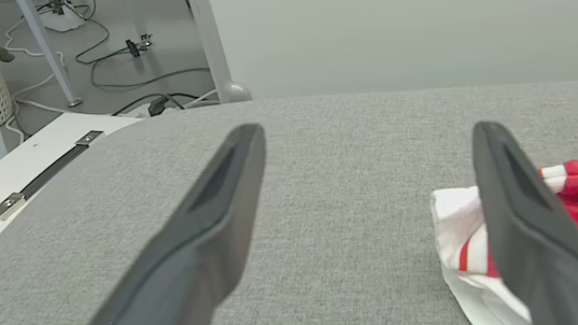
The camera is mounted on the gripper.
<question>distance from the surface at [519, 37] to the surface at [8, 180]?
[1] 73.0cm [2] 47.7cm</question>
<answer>[1] 73.0cm</answer>
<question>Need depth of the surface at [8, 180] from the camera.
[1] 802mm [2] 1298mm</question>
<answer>[1] 802mm</answer>
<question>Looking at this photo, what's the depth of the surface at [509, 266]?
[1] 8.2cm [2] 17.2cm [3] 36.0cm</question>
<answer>[1] 8.2cm</answer>
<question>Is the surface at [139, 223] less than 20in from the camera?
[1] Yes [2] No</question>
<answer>[1] Yes</answer>
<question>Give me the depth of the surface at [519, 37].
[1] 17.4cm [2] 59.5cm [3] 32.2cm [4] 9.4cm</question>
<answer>[2] 59.5cm</answer>
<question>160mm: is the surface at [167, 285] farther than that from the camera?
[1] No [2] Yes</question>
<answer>[1] No</answer>
